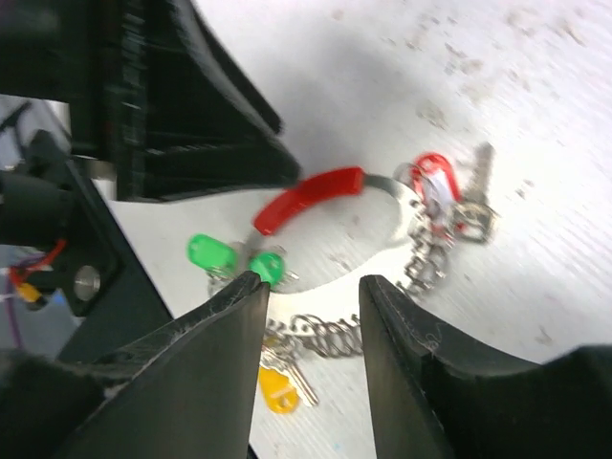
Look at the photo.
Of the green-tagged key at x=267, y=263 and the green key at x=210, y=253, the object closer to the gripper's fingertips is the green-tagged key.
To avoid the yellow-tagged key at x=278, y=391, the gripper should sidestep right.
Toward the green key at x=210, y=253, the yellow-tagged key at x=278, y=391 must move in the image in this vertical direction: up.
